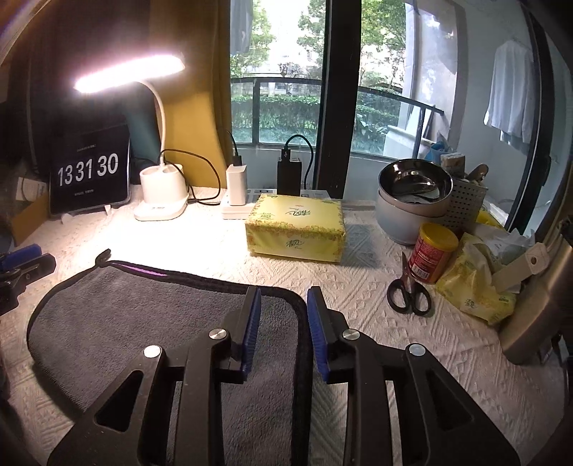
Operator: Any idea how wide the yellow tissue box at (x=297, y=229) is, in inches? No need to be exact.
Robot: about 5 in
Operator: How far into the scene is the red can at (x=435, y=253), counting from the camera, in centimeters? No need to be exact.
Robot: about 22 cm
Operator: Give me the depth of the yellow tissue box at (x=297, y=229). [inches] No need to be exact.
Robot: about 10 in
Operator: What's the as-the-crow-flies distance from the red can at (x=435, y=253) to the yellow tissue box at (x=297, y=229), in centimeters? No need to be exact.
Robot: about 17 cm
